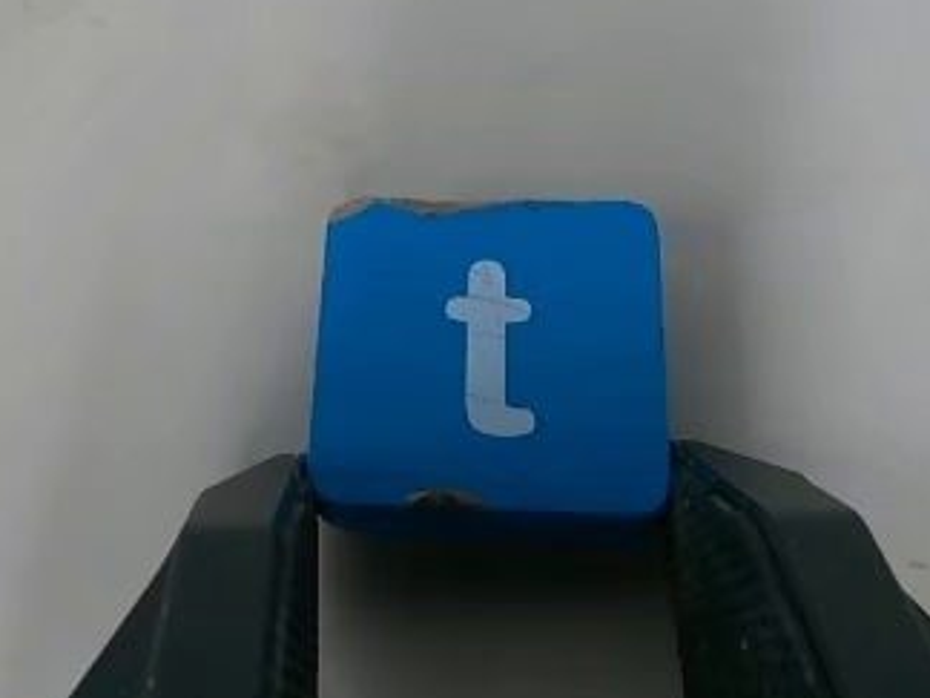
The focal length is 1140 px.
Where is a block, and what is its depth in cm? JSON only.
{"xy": [489, 360], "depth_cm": 9.3}
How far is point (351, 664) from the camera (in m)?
0.10
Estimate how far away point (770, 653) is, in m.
0.07
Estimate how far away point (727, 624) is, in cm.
7.8
